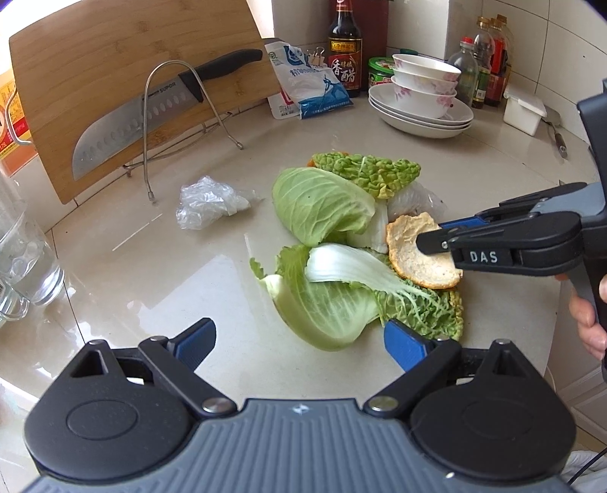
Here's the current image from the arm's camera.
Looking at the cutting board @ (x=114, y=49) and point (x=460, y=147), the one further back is point (x=460, y=147).
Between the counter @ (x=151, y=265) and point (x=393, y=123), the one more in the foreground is the counter @ (x=151, y=265).
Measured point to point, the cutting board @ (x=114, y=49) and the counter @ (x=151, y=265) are 27 centimetres apart.
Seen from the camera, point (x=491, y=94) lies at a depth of 52 centimetres.
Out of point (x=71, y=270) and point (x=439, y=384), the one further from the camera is point (x=71, y=270).
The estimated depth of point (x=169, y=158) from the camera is 38 centimetres.
